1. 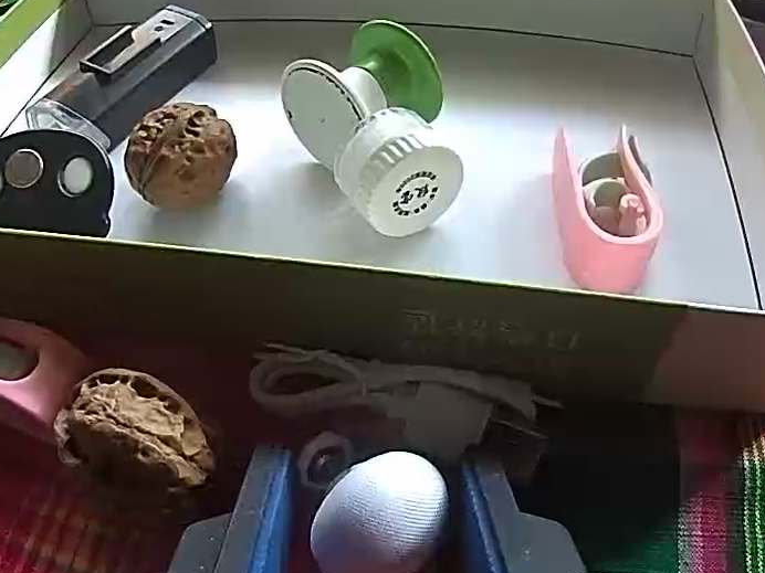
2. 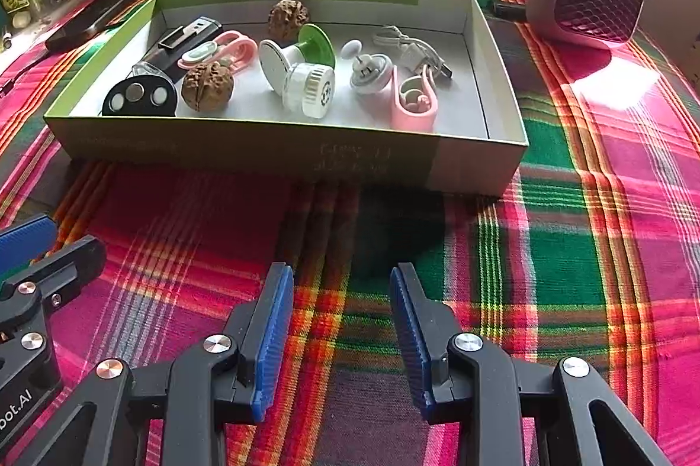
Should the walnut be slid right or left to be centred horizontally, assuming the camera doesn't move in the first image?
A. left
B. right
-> B. right
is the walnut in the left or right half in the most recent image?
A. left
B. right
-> A. left
